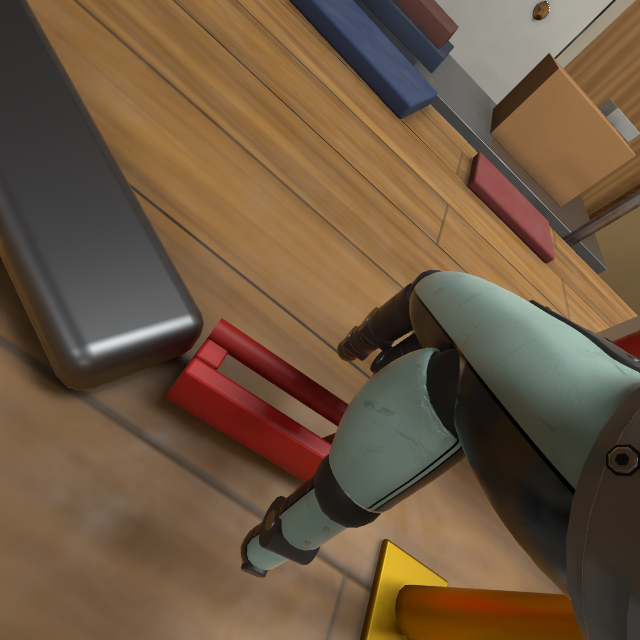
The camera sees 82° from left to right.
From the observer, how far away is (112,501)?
168 millimetres

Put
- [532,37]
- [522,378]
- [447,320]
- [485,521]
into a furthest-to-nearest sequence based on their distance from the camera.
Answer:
[532,37]
[485,521]
[447,320]
[522,378]

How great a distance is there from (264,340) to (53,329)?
12.6 cm

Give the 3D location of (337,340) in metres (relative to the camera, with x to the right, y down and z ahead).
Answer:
(0.014, 0.017, 0.297)

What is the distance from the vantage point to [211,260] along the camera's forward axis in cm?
26.5

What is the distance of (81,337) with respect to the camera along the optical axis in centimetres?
15.7

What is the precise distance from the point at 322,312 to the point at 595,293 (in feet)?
2.56

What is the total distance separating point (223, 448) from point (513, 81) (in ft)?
7.77

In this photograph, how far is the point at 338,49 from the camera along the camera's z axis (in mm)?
614

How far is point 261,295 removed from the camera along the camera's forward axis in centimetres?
27.5

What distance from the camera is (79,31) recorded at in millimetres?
302

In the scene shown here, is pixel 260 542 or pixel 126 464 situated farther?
pixel 126 464

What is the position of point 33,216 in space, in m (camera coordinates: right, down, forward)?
(-0.133, -0.048, 0.170)

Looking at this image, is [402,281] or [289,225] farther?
[402,281]

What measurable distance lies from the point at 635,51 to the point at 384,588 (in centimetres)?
259.7

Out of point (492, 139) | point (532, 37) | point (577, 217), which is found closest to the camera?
point (492, 139)

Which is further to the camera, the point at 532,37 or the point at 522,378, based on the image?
the point at 532,37

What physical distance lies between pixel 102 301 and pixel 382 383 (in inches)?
5.55

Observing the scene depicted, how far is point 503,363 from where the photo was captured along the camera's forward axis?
72mm

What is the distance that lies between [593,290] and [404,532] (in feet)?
2.63

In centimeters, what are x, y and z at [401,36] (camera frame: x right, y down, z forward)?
(25.2, -87.7, 112.6)

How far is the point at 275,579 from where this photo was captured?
0.19 m

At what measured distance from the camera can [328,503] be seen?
0.10m
